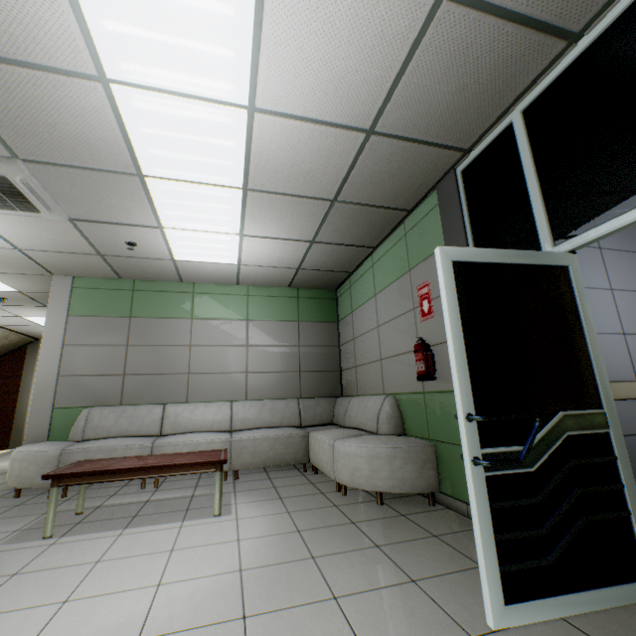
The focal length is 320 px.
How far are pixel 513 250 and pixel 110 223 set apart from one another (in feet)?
14.2

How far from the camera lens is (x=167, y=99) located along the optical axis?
2363 mm

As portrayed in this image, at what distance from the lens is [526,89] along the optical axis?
7.93 feet

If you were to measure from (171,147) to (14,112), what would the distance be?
42.8 inches

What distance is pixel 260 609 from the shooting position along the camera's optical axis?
67.8 inches

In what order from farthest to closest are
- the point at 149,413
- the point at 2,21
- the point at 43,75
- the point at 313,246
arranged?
the point at 149,413 > the point at 313,246 > the point at 43,75 > the point at 2,21

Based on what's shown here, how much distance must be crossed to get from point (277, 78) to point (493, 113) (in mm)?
1752

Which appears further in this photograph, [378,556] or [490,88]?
[490,88]

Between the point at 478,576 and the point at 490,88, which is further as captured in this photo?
the point at 490,88

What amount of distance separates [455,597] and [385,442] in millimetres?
1657

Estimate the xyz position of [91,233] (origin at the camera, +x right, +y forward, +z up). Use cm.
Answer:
(-293, 412, 110)

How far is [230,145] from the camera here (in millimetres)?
2809

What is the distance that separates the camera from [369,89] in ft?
7.72

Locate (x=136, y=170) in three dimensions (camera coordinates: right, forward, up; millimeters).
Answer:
(-1755, 3078, 1428)

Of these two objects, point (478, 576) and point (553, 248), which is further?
point (553, 248)

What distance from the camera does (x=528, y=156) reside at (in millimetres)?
2434

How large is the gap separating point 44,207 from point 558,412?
4995 millimetres

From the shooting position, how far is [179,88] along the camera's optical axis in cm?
229

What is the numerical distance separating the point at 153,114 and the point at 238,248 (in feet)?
7.58

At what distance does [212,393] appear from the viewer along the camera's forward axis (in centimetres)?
561

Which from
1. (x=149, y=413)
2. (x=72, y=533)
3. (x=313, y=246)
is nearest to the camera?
(x=72, y=533)

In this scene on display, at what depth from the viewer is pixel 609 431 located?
73.6 inches

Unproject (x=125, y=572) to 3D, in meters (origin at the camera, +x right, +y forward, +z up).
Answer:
(-1.31, 2.16, -1.73)
